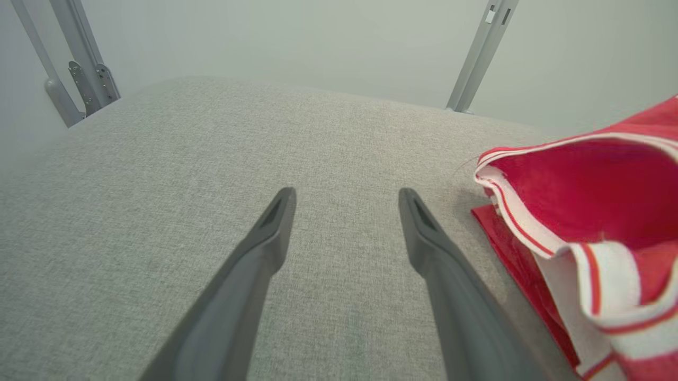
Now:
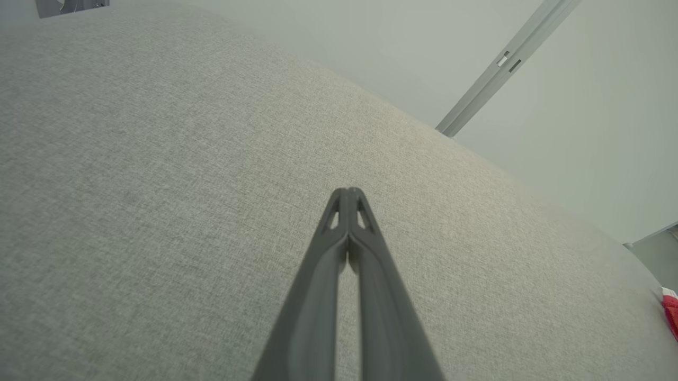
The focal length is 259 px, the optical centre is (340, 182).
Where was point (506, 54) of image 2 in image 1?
[492, 8]
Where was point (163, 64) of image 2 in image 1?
[162, 137]
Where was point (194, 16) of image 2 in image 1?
[182, 86]
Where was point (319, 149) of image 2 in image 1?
[318, 168]
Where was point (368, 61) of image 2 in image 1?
[357, 66]
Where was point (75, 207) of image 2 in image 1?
[108, 286]
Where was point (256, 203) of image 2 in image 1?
hidden
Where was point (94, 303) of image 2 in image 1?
[138, 368]
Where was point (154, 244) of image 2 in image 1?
[180, 301]
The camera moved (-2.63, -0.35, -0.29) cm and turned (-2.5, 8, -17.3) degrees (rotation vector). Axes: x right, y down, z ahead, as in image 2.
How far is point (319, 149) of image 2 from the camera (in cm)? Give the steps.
Match in image 1: (318, 168)
Lens distortion: small
Corrected for the turn = (318, 168) rotated by (2.5, -8, 17.3) degrees = (288, 145)
Parallax in x = 288 - 319 = -31 px
Pixels from centre = 288 - 340 = -52 px
Depth = (focal length * move right - pixels from centre * move ahead) / parallax = (259 * (-2.63) - (-52) * (-0.29)) / (-31) = (-681.17 - 15.08) / (-31) = -696.25 / (-31) = 22.5 cm
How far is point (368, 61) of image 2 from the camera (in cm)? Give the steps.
Match in image 1: (357, 66)
Lens distortion: small
Corrected for the turn = (357, 66) rotated by (2.5, -8, 17.3) degrees = (357, 58)
Parallax in x = 357 - 368 = -11 px
Pixels from centre = 357 - 340 = 17 px
Depth = (focal length * move right - pixels from centre * move ahead) / parallax = (259 * (-2.63) - 17 * (-0.29)) / (-11) = (-681.17 - (-4.93)) / (-11) = -676.24 / (-11) = 61.5 cm
